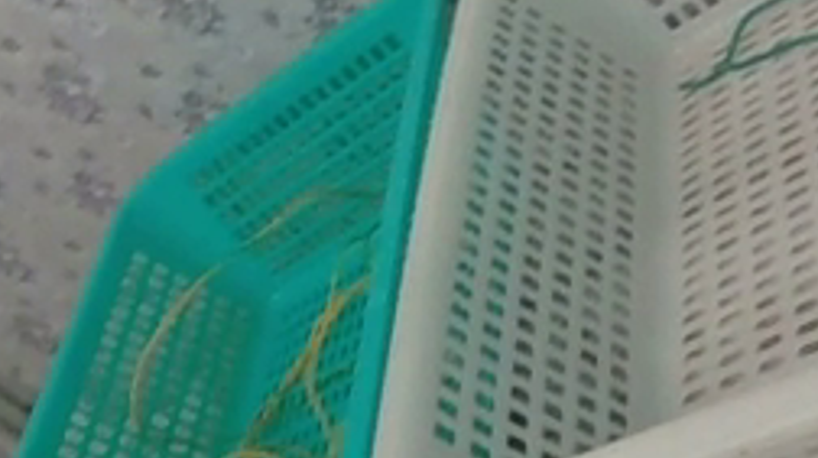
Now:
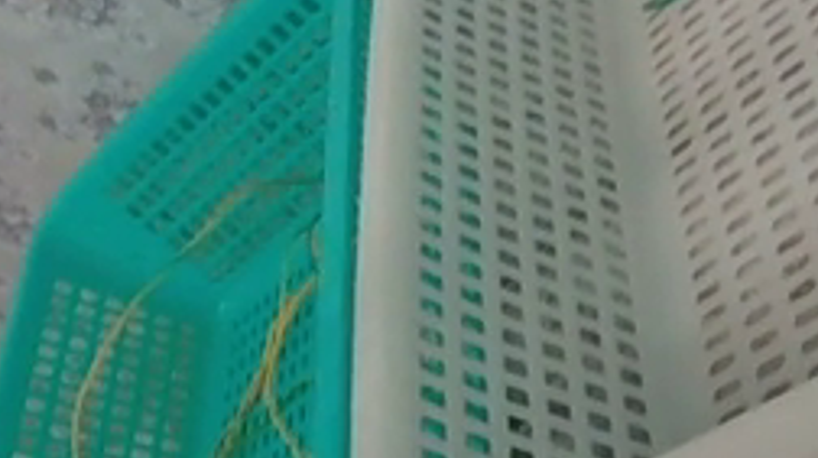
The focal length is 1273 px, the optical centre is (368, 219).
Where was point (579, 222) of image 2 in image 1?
[595, 262]
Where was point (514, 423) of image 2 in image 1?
[514, 416]
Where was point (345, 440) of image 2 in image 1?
[375, 407]
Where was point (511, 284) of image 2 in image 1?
[529, 304]
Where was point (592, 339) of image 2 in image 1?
[590, 360]
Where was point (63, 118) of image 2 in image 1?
[159, 110]
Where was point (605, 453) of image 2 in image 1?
[585, 449]
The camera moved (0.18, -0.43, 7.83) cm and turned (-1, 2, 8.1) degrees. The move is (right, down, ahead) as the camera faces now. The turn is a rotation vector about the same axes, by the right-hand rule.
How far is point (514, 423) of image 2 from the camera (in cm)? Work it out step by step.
In image 1: (514, 416)
Lens distortion: small
Corrected for the turn = (514, 416) rotated by (1, -2, -8.1) degrees = (494, 373)
Shift in y = 373 - 423 = -50 px
Pixels from centre = 373 - 219 = 154 px
Depth = (focal length · move down - pixels from centre · move ahead) / shift = (1273 · (-0.43) - 154 · 7.83) / (-50) = (-547.39 - 1205.82) / (-50) = -1753.21 / (-50) = 35.1 cm
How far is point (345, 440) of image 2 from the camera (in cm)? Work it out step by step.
In image 1: (375, 407)
Lens distortion: small
Corrected for the turn = (375, 407) rotated by (1, -2, -8.1) degrees = (356, 385)
Shift in y = 385 - 440 = -55 px
Pixels from centre = 385 - 219 = 166 px
Depth = (focal length · move down - pixels from centre · move ahead) / shift = (1273 · (-0.43) - 166 · 7.83) / (-55) = (-547.39 - 1299.78) / (-55) = -1847.17 / (-55) = 33.6 cm
